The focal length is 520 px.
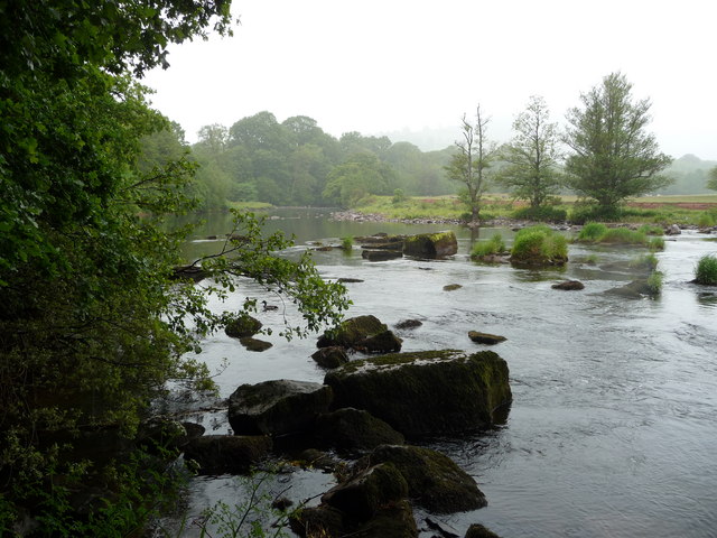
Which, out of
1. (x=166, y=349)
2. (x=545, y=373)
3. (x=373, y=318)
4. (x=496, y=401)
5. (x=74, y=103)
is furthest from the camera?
(x=373, y=318)

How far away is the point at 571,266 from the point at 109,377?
26.3 m

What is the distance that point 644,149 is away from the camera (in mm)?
59312

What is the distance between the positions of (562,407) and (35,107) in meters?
9.92

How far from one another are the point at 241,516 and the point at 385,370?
3863 mm

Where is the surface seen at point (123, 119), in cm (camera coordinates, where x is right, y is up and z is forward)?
(-576, 367, 1270)

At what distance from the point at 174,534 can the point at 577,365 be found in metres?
9.95

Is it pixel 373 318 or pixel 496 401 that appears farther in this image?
pixel 373 318

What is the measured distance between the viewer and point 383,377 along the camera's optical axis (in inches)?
378

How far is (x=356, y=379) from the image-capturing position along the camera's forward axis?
969 centimetres

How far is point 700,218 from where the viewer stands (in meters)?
52.2

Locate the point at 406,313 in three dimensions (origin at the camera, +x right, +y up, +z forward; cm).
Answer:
(168, -156, 1827)

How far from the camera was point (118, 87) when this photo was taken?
10.4m

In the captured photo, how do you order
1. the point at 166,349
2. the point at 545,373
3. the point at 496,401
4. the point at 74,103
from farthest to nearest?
the point at 545,373 > the point at 496,401 > the point at 166,349 > the point at 74,103

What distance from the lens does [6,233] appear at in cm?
350

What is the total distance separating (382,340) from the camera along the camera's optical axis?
13.6 m

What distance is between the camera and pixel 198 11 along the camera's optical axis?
28.8 ft

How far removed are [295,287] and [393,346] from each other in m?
5.75

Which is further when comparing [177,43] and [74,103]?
[177,43]

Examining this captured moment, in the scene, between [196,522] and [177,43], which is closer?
[196,522]

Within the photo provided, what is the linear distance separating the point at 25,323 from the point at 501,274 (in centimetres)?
2334

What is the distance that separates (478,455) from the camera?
8.50m

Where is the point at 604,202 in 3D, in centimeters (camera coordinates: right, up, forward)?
(2783, 754, 5853)
